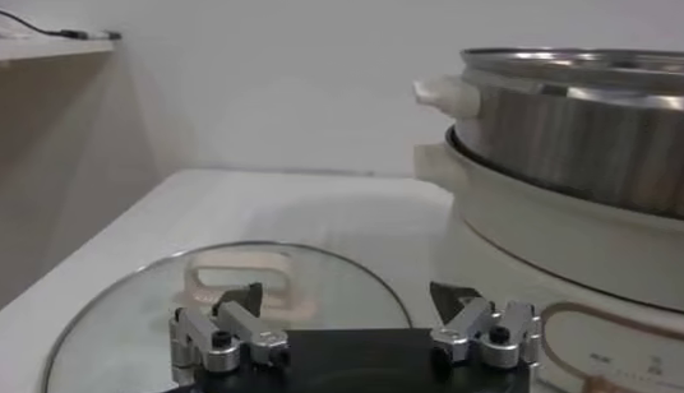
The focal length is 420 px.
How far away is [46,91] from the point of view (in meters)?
0.673

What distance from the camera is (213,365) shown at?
0.473ft

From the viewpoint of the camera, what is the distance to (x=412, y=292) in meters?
0.407

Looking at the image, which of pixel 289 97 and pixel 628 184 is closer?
pixel 628 184

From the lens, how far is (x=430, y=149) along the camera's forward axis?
1.242 feet

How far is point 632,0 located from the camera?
0.591 metres

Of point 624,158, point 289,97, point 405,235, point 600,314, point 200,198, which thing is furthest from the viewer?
point 289,97

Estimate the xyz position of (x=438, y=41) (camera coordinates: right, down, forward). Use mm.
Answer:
(142, -230, 623)

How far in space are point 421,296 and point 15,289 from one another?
86.1 centimetres

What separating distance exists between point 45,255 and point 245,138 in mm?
481

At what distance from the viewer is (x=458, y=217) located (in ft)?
1.172

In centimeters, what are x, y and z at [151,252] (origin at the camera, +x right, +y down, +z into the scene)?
(-21.2, 6.2, 45.6)

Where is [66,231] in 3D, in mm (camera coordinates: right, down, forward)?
(-523, 67, 772)

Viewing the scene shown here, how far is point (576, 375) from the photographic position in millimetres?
278

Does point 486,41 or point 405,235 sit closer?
point 405,235

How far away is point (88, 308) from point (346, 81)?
465 millimetres

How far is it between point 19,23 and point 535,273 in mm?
739

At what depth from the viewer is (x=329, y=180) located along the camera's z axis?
68.3 cm

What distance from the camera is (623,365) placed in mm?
261

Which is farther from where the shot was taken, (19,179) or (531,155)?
(19,179)

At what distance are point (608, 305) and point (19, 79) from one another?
0.847m

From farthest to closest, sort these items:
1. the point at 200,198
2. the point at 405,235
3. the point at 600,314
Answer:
the point at 200,198 → the point at 405,235 → the point at 600,314

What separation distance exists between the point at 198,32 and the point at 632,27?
635mm
